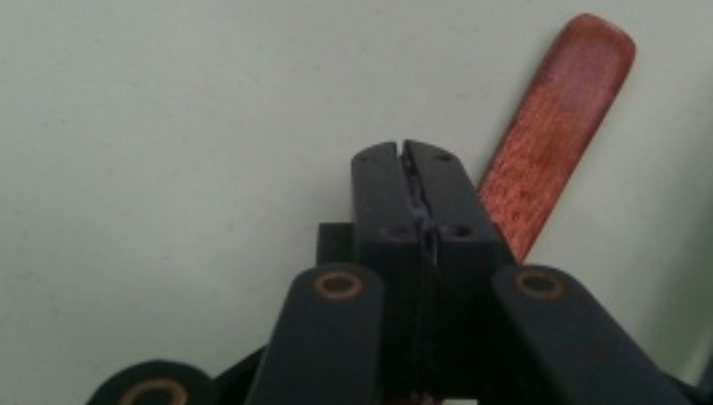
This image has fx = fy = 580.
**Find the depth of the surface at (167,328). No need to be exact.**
112 mm.

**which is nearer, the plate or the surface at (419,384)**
Not found.

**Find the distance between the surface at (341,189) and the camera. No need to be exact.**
118 mm.

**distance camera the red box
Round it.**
Not in frame.

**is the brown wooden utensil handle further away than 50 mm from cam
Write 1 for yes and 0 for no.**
1

